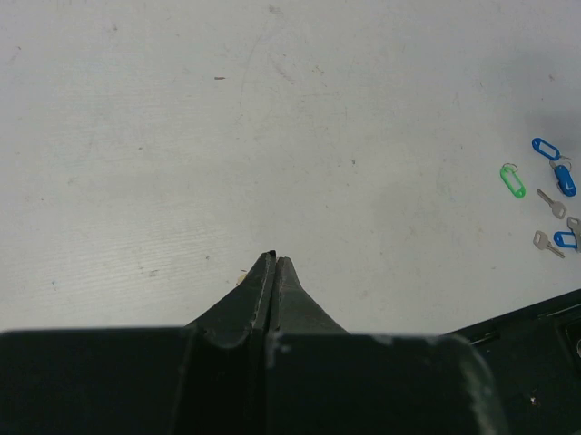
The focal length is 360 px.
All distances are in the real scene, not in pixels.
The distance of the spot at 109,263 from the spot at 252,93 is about twenty-four centimetres.
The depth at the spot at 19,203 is thirty-three centimetres.
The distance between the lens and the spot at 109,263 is thirty-four centimetres.
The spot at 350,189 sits forty-two centimetres from the camera.
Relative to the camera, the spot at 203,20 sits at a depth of forty-two centimetres.
